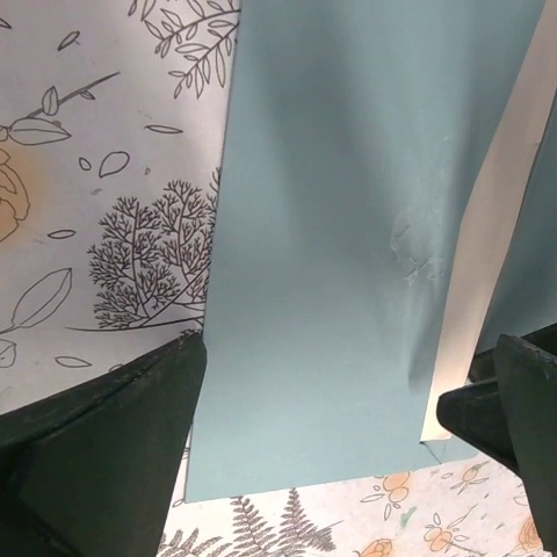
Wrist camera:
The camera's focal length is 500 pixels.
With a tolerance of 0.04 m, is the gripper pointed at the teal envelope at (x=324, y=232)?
Yes
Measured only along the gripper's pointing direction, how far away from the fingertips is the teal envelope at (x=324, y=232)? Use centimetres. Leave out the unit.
3.0
